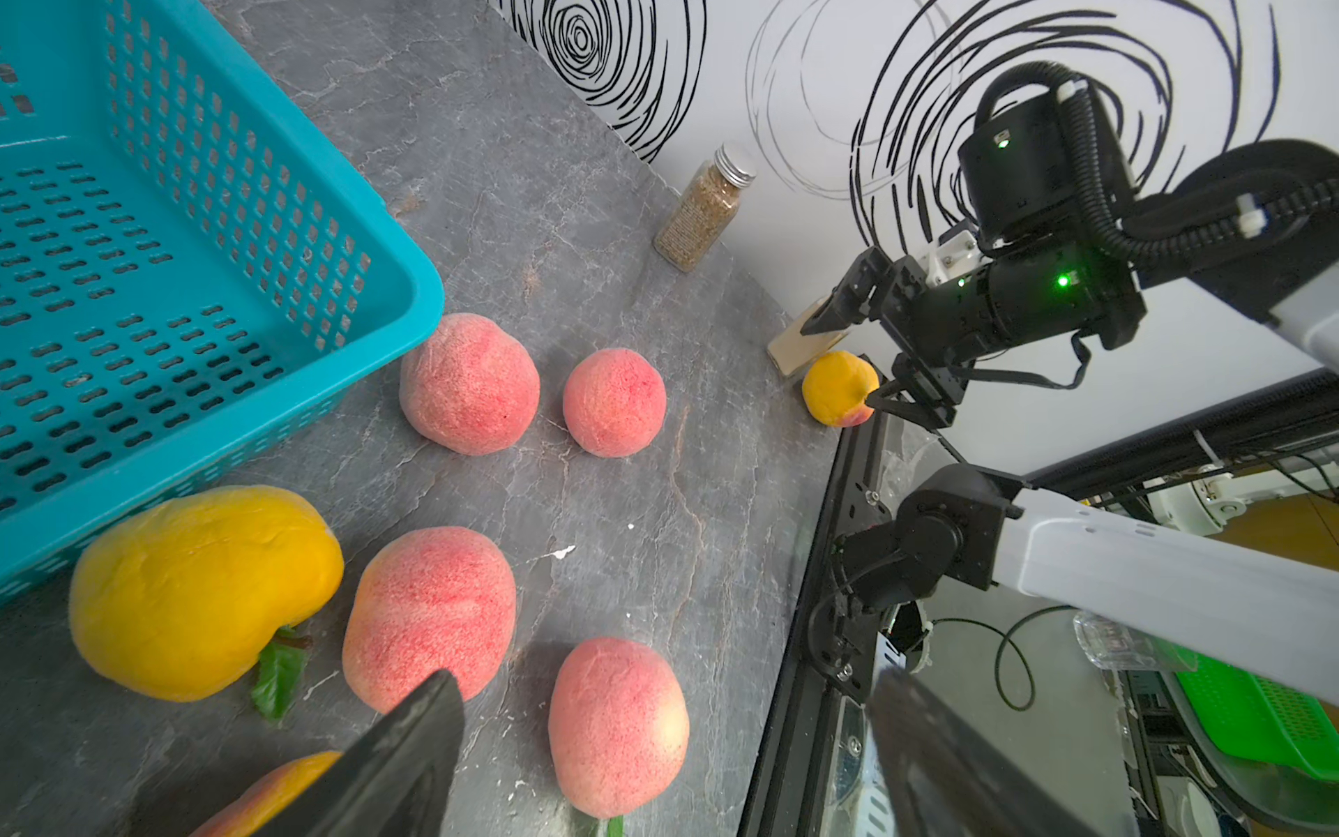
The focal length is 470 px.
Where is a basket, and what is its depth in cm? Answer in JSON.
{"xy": [216, 280], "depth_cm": 26.4}
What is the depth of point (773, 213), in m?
0.588
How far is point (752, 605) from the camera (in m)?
0.375
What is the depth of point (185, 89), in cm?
22.1
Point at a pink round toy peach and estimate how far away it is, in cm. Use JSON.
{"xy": [616, 388], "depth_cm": 30.5}
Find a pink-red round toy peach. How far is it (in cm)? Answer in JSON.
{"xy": [467, 376], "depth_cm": 25.4}
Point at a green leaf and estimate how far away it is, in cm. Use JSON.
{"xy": [286, 652], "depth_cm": 20.5}
